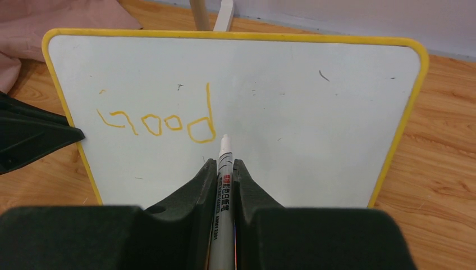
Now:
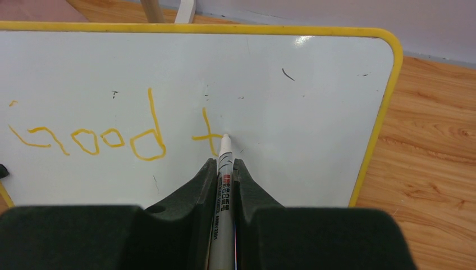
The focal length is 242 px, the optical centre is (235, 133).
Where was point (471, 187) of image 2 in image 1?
out of view
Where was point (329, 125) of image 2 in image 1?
[358, 118]
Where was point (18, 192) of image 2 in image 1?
[96, 165]
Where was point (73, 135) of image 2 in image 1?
[143, 119]
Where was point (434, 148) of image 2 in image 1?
[465, 148]
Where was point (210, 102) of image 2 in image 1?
[256, 96]
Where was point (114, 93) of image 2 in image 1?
[179, 86]
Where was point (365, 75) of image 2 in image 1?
[392, 75]
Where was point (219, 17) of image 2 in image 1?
[255, 17]
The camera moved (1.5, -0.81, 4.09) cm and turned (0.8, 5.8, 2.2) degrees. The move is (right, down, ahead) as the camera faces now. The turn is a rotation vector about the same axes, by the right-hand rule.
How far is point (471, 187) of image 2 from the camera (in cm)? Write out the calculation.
In image 1: out of view, so can't triangulate
Estimated depth ≈ 36.2 cm
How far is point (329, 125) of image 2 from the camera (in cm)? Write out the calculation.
In image 1: (358, 118)
Lens distortion: small
Corrected for the turn = (358, 118) rotated by (-0.8, -5.8, -2.2) degrees = (328, 118)
Shift in y = 118 - 125 = -7 px, too small to triangulate
Estimated depth ≈ 19.3 cm
